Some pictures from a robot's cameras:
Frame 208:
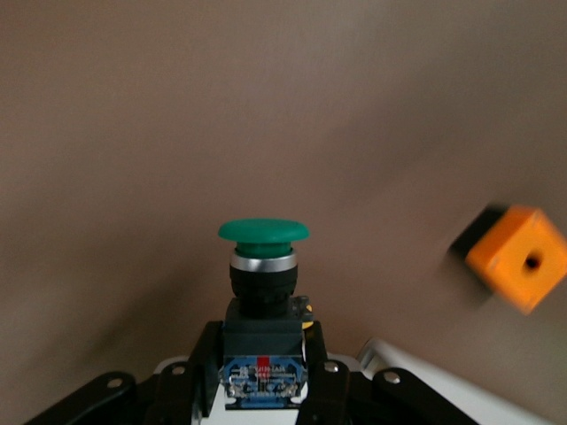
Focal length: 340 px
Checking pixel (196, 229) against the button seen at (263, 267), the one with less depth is the button seen at (263, 267).
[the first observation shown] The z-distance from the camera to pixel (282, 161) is 350 mm.
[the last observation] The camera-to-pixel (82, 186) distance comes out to 321 mm.
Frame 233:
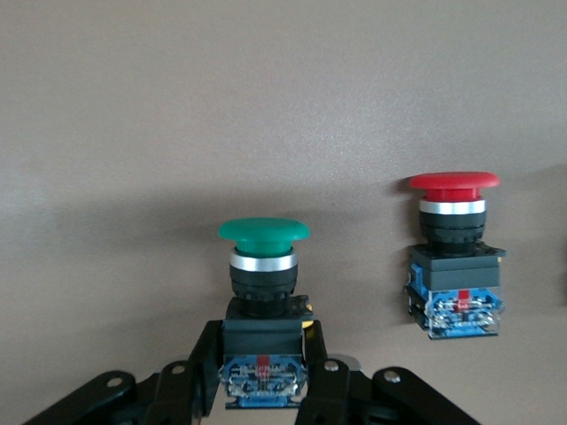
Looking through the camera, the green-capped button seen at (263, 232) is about 137 mm away.
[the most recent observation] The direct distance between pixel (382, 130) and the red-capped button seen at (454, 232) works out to 63 mm.
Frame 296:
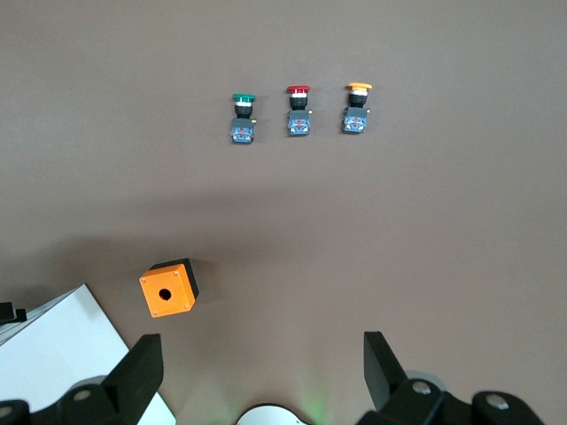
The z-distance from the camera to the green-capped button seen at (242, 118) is 572 mm.
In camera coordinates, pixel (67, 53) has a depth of 564 mm.
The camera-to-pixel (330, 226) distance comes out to 629 mm.
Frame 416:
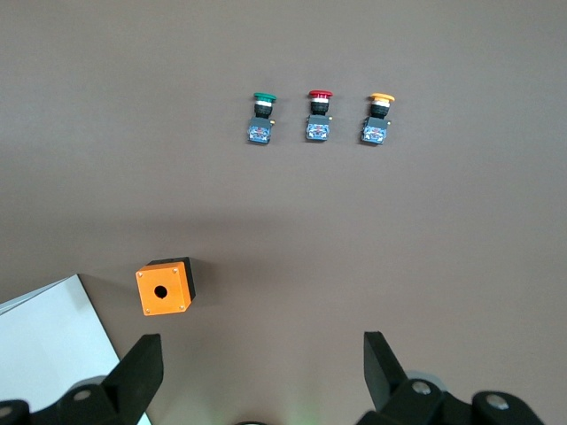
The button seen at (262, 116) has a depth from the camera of 559 mm.
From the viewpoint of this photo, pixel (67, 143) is 588 mm away.
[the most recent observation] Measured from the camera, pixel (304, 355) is 648 mm away.
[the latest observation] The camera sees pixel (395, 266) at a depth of 616 mm.
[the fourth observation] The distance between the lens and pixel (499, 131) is 574 mm.
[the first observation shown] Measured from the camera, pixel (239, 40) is 324 mm away.
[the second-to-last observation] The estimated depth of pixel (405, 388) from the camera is 105 mm.
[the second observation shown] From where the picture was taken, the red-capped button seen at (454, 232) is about 159 mm away.
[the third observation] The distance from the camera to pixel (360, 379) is 706 mm.
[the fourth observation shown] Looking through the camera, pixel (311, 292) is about 627 mm away.
